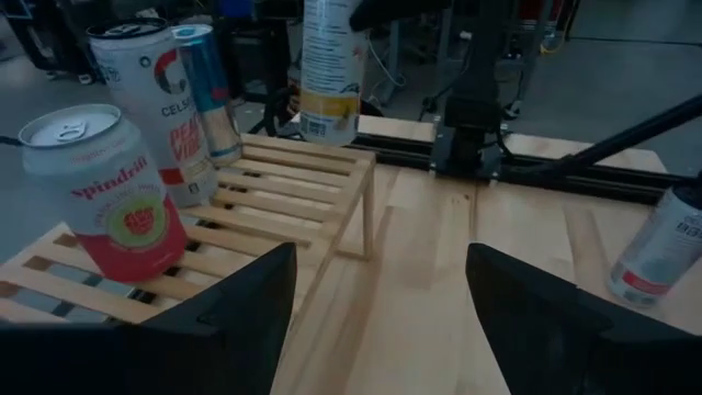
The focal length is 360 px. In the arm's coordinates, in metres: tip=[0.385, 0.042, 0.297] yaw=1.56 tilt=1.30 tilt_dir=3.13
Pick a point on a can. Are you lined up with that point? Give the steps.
Can: at (89, 159)
Spot straight below the gripper: below the image
Gap right in the image ≈ -0.163 m
Gap up in the image ≈ 0.102 m
Image right, in the arm's axes = (cos(yaw), sin(yaw)) = (cos(1.56), sin(1.56)) = (0.011, 1.000)
Image up, in the arm's axes = (-sin(yaw), cos(yaw)) = (-1.000, 0.011)
Move = gap right · image right + gap up · image up = -0.163 · (0.011, 1.000) + 0.102 · (-1.000, 0.011) = (-0.104, -0.162) m
New position = tip + move = (0.385, 0.042) + (-0.104, -0.162) = (0.281, -0.120) m
Distance to move = √((-0.104)² + (-0.162)²) = 0.193 m
Lined up (within 0.02 m)? 0.193 ≥ 0.02, so no
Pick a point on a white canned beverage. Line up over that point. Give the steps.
White canned beverage: at (335, 47)
Spot straight below the gripper: below the image
Gap right in the image ≈ -0.024 m
Gap up in the image ≈ 0.227 m
Image right, in the arm's axes = (cos(yaw), sin(yaw)) = (cos(1.56), sin(1.56)) = (0.011, 1.000)
Image up, in the arm's axes = (-sin(yaw), cos(yaw)) = (-1.000, 0.011)
Move = gap right · image right + gap up · image up = -0.024 · (0.011, 1.000) + 0.227 · (-1.000, 0.011) = (-0.227, -0.022) m
New position = tip + move = (0.385, 0.042) + (-0.227, -0.022) = (0.158, 0.020) m
Distance to move = √((-0.227)² + (-0.022)²) = 0.228 m
Lined up to begin with (within 0.02 m)? 0.228 ≥ 0.02, so no
